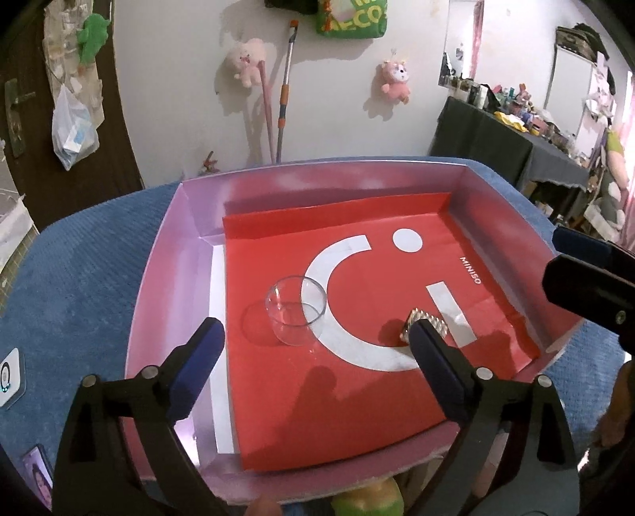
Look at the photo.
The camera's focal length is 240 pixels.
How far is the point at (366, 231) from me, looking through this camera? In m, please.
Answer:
0.247 metres
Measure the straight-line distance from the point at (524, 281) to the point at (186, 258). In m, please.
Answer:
0.330 metres
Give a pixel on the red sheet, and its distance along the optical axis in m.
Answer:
(357, 389), 0.143 metres
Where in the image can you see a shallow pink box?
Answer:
(171, 278)
